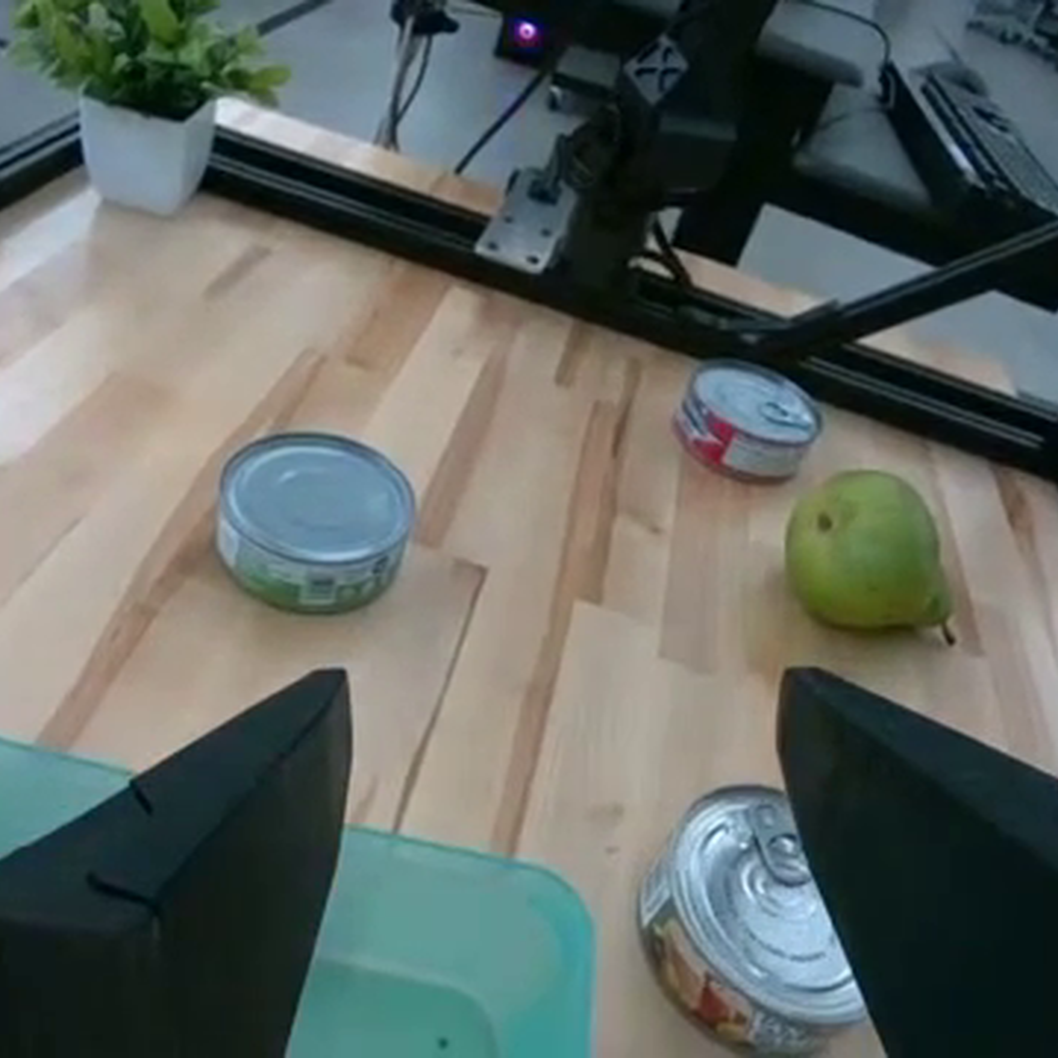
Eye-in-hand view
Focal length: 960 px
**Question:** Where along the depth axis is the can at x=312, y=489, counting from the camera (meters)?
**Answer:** Maybe 0.418 m.

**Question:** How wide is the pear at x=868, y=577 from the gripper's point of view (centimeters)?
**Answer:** 7.1 cm

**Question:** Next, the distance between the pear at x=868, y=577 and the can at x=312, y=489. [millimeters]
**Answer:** Looks like 265 mm.

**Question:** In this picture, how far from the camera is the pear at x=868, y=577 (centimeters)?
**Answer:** Close to 45.6 cm.

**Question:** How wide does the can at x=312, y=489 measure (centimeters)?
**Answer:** Around 8.1 cm across.

